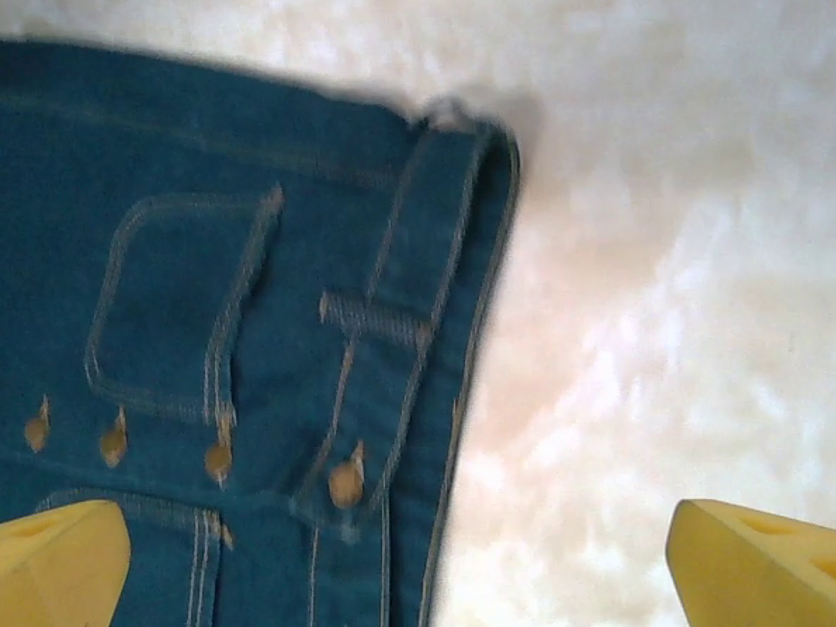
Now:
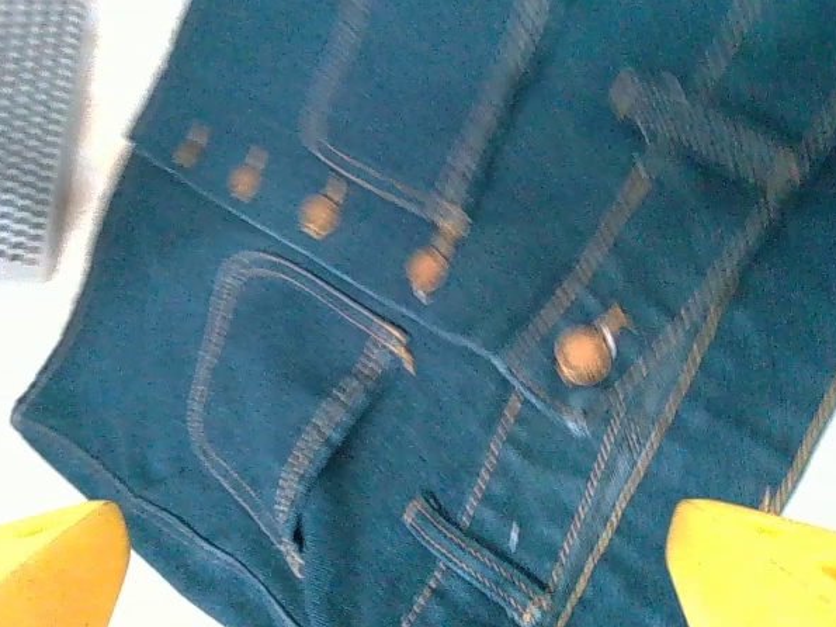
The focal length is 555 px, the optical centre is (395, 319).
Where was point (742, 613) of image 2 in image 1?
on the gripper
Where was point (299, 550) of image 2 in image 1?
out of view
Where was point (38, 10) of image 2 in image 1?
out of view
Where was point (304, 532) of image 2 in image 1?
out of view
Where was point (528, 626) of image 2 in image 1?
out of view
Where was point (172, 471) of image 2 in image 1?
out of view
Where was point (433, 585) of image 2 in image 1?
out of view
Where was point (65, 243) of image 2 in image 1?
out of view
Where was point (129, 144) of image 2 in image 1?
out of view
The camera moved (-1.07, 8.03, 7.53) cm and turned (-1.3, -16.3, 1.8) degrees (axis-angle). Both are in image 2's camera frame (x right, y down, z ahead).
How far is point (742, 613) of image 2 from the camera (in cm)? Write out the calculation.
In image 1: it moves with the camera, so can't triangulate
Depth ~ 7.6 cm
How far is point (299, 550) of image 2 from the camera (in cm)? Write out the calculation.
In image 1: out of view, so can't triangulate
Depth ~ 24.8 cm
